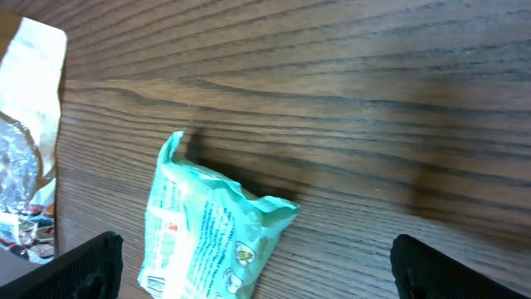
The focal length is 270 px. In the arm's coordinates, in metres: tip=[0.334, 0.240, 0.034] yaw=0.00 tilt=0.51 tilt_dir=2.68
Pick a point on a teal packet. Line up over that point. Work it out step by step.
Teal packet: pixel (214, 227)
Going straight down, the gripper lands at: (287, 220)
Offset right in the picture ≈ -0.034 m
Offset up in the picture ≈ -0.008 m
Picture right, in the arm's axes = (cos(yaw), sin(yaw)) = (cos(0.00), sin(0.00)) = (1.000, 0.000)
Picture up, in the arm's axes = (-sin(yaw), cos(yaw)) = (0.000, 1.000)
Move = offset right × picture right + offset up × picture up = -0.034 × (1.000, 0.000) + (-0.008) × (0.000, 1.000) = (-0.034, -0.008) m
Goal = tip + move = (0.334, 0.240) + (-0.034, -0.008) = (0.300, 0.232) m
Distance to move = √((-0.034)² + (-0.008)²) = 0.035 m
Lined up to begin with (within 0.02 m)? 0.035 ≥ 0.02, so no
